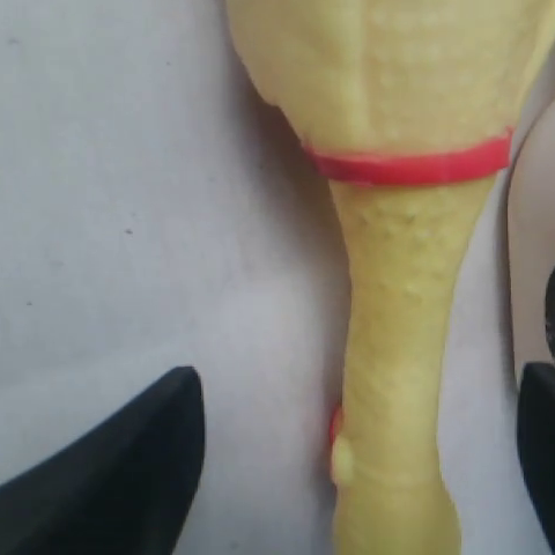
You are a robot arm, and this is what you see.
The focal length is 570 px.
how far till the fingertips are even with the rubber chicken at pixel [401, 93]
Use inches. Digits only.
0.3

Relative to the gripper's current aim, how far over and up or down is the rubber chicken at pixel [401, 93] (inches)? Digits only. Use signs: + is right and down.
0.3, -2.5

